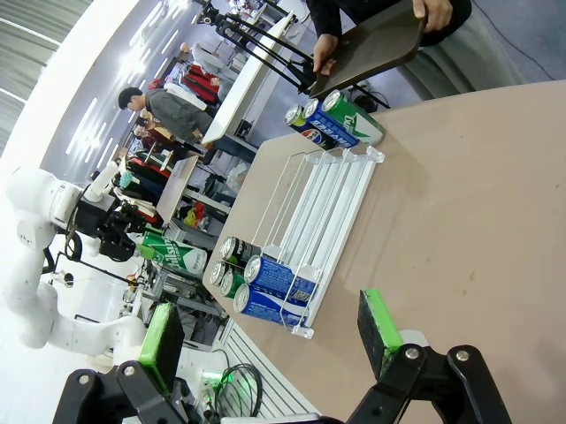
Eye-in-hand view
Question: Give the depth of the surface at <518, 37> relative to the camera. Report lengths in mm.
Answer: 1271 mm

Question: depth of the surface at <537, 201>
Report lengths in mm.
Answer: 309 mm

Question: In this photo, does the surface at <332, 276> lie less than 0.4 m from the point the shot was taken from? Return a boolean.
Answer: False

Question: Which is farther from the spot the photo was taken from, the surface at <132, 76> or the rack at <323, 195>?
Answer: The surface at <132, 76>

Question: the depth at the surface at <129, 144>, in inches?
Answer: 169.1 in

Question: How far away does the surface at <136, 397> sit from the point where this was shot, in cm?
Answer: 7.8 cm

